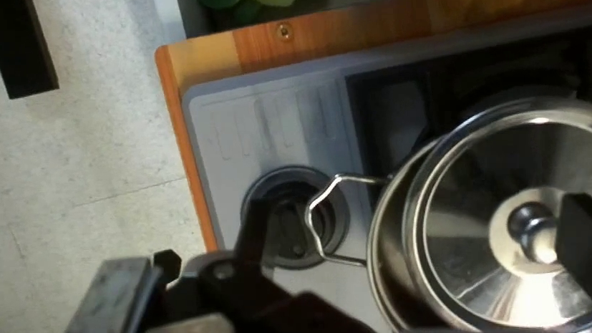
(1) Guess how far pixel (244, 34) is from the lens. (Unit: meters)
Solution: Somewhere near 0.242 m.
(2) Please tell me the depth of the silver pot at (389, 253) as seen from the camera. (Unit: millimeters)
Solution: It's about 198 mm away.
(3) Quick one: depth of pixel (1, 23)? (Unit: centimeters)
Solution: 77.2 cm.
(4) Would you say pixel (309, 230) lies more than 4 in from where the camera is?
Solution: yes
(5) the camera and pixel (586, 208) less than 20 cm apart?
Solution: yes
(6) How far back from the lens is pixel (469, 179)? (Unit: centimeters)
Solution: 17.9 cm, roughly.
